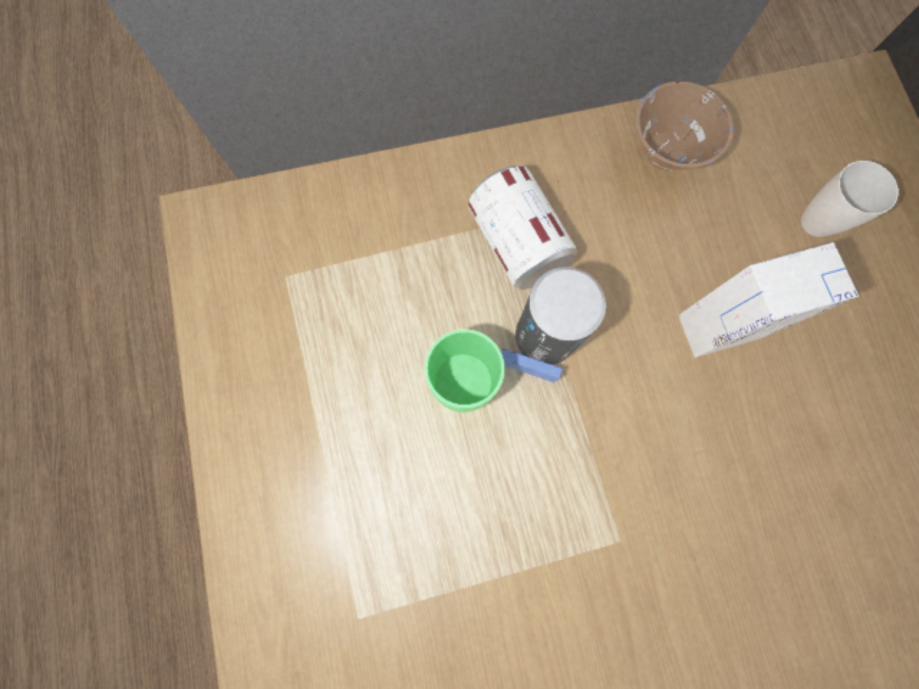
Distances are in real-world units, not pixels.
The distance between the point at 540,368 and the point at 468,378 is 77 mm.
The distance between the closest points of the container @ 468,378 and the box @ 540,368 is 7 mm.
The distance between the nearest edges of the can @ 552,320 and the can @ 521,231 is 20 mm.
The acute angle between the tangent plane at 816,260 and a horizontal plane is 0°.
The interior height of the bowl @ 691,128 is 49 mm.
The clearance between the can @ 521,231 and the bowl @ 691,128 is 119 mm.
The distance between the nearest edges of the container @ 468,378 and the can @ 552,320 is 33 mm.
